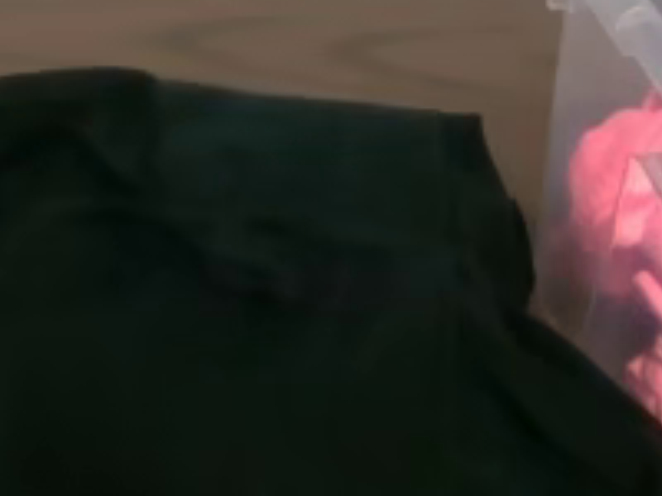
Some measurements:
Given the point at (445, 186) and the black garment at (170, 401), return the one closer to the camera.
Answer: That's the black garment at (170, 401).
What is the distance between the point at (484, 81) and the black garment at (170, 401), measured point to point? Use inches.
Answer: 11.1 inches or so.
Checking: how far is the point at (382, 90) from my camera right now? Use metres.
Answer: 0.488 metres from the camera.
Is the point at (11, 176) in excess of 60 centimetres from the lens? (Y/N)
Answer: N
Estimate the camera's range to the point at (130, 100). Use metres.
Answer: About 0.392 metres.
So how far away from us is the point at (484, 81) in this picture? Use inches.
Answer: 19.9 inches.
